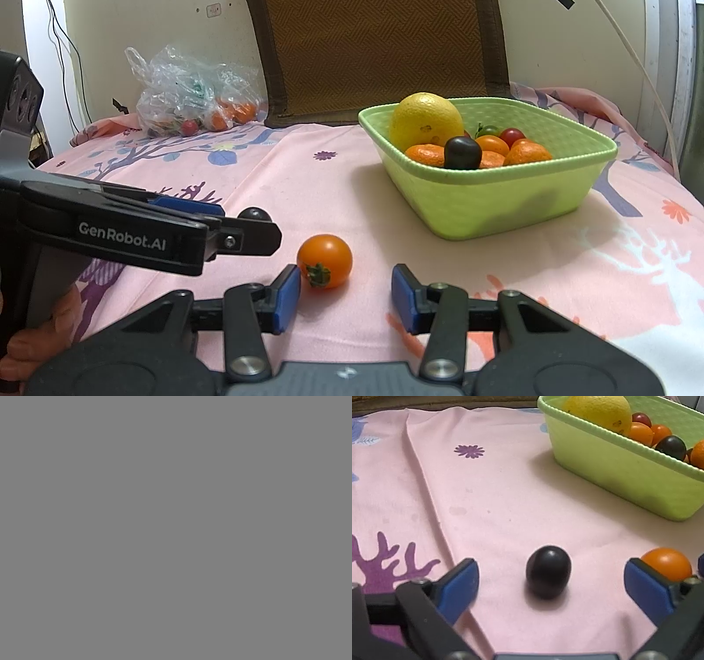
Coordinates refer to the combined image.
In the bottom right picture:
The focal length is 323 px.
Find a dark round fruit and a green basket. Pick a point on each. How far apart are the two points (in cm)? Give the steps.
Dark round fruit: at (548, 572), depth ≈ 14.9 cm
Green basket: at (635, 474), depth ≈ 22.3 cm
Offset across the image ≈ 7.7 cm
Depth offset = 22.3 - 14.9 = 7.4 cm
Straight-line distance = sqrt(offset across the image^2 + depth offset^2) = sqrt(7.7^2 + 7.4^2) = 10.7 cm
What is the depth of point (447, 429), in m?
0.293
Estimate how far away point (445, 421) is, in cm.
30.4
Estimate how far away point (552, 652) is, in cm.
13.1
